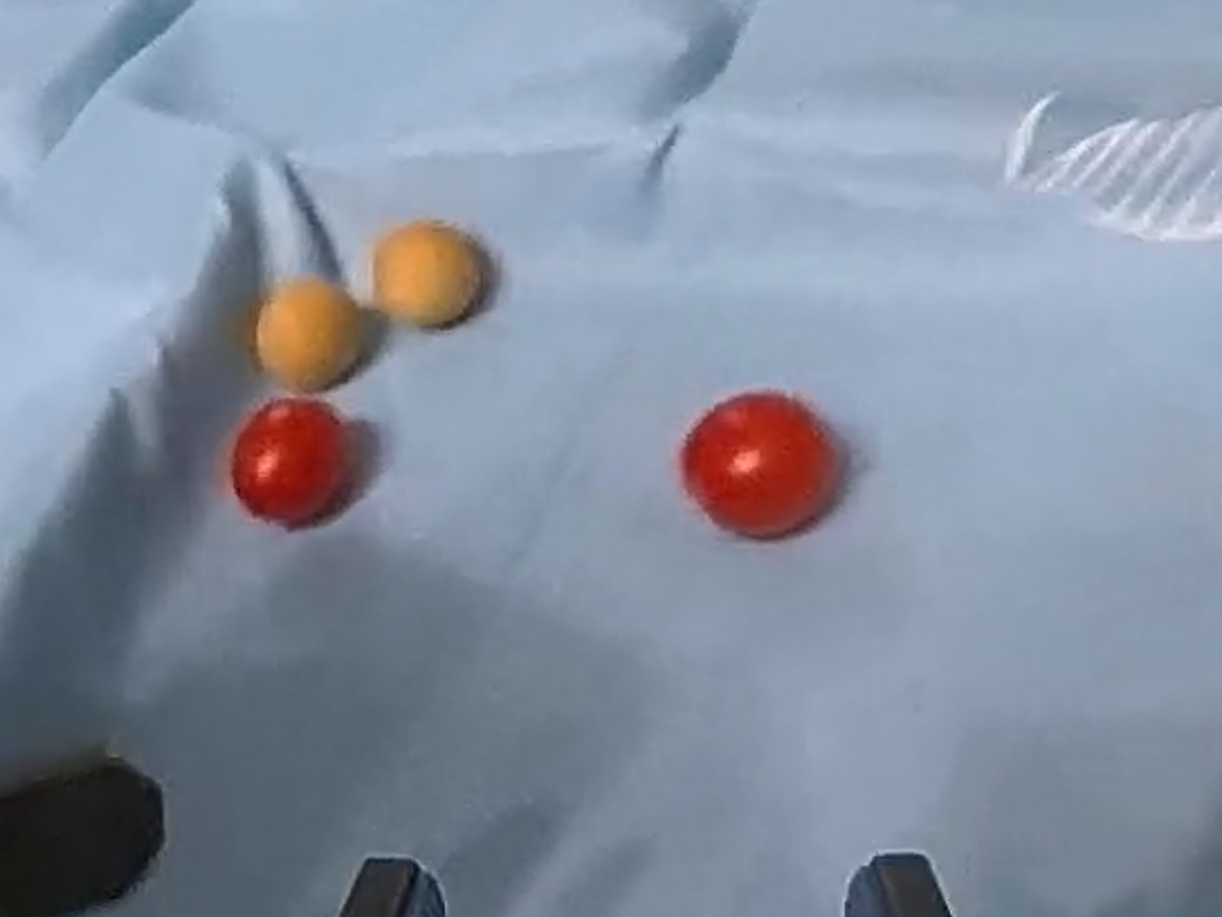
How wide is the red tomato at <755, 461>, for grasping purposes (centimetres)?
3.0 centimetres
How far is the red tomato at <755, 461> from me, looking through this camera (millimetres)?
268 millimetres
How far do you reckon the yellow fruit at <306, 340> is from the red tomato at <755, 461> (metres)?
0.121 metres
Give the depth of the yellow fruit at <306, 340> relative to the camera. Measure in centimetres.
32.3 centimetres
